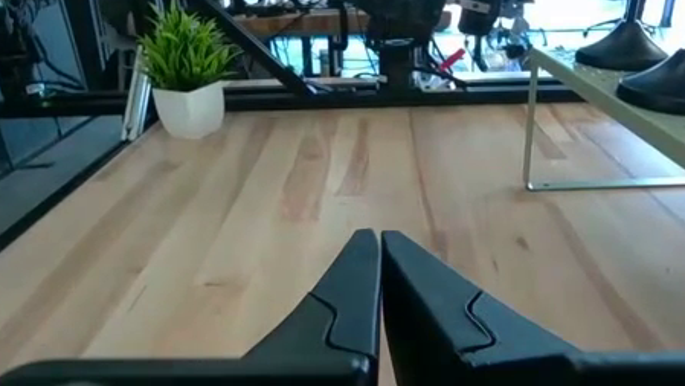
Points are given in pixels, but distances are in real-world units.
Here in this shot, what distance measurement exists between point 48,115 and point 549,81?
0.801 m

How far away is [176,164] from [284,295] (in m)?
0.297

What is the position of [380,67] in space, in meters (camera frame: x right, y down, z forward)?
(0.057, -0.187, 0.737)

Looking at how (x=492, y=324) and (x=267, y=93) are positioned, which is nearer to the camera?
(x=492, y=324)

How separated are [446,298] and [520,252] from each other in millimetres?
348

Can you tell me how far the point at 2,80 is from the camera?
0.768m

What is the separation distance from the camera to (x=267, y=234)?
440 mm

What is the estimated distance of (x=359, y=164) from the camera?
0.566 meters

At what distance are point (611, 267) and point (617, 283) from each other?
0.063 feet

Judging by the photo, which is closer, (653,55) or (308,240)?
(653,55)

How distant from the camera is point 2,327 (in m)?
0.346

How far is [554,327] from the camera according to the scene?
322 mm

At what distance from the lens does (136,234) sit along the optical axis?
1.477 feet

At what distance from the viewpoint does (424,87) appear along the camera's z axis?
74.9 centimetres

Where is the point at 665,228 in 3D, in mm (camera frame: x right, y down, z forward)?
(271, 29, 415)

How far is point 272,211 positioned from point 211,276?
10.6cm

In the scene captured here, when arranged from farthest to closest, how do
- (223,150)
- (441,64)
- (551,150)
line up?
1. (441,64)
2. (223,150)
3. (551,150)

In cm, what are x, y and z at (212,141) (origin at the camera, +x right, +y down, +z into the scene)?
(-17.2, -6.9, 65.6)

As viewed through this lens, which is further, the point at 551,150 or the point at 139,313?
the point at 551,150

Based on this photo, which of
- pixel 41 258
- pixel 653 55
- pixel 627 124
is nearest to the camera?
pixel 627 124

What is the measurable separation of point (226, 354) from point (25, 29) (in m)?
0.687

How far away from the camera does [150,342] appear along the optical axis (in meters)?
0.327

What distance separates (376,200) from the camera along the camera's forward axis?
48.5cm
